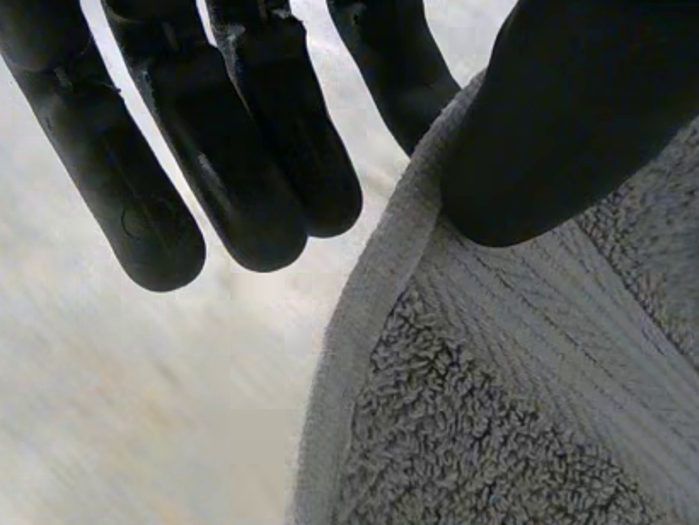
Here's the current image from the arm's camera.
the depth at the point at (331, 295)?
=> 61 cm
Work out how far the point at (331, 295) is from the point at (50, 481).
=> 30 cm
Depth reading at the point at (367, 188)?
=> 66 cm
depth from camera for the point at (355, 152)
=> 69 cm
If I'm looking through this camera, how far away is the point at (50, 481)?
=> 58 cm
